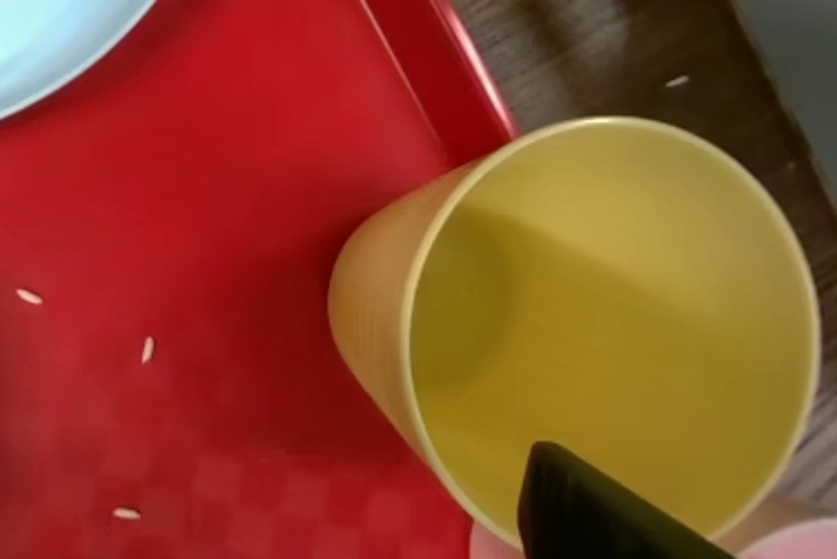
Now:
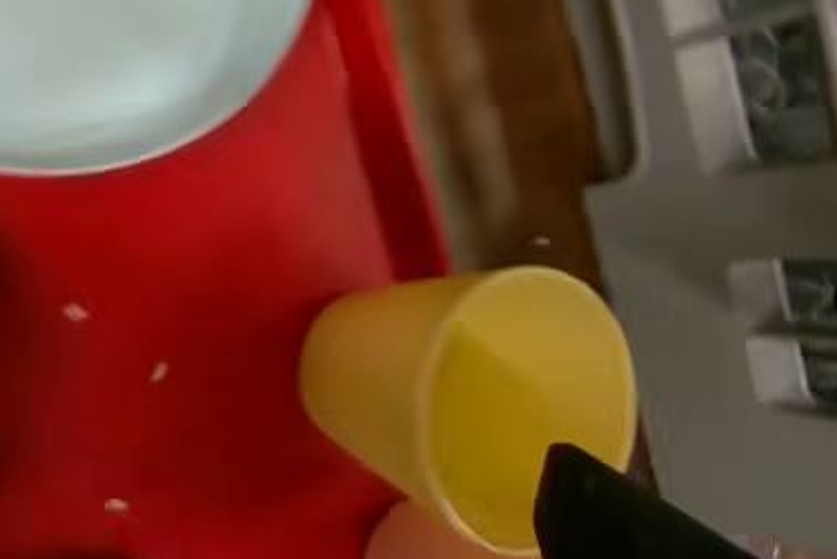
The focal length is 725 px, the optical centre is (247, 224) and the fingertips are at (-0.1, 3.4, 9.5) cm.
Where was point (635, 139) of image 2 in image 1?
out of view
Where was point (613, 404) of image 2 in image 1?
[776, 288]
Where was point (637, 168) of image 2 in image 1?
out of view
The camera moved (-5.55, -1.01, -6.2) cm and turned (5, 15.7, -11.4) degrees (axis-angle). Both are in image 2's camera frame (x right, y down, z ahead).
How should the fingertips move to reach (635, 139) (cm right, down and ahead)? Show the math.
Same point in image 1: out of view, so can't triangulate
Estimated depth ≈ 29.0 cm
Right of the camera ≈ 15.7 cm
Down from the camera ≈ -3.5 cm
From the fingertips = (right, down, depth) − fingertips = (15.7, -3.5, 29.0) − (-0.1, 3.4, 9.5) = (15.8, -6.9, 19.5) cm
Between the fingers? no
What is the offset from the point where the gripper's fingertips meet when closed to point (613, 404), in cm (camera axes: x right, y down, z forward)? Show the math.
Same point in image 1: (776, 288)
Lens distortion: small
Without the rotation = (776, 288) rotated by (-5, -15.7, 11.4) degrees = (498, 412)
Disparity in x = 498 − 613 = -115 px
Pixels from centre = 498 − 247 = 251 px
Depth = (focal length × move right − pixels from centre × move ahead) ÷ disparity = (725 × (-5.55) − 251 × (-6.2)) ÷ (-115) = (-4023.75 − (-1556.2)) ÷ (-115) = -2467.55 ÷ (-115) = 21.5 cm
Right of the camera = (x − centre x) × depth ÷ focal length = (613 − 247) × 21.5 ÷ 725 = 10.9 cm
Down from the camera = (y − centre y) × depth ÷ focal length = (404 − 224) × 21.5 ÷ 725 = 5.3 cm
From the fingertips = (right, down, depth) − fingertips = (10.9, 5.3, 21.5) − (-0.1, 3.4, 9.5) = (11.0, 1.9, 12.0) cm
Between the fingers? no
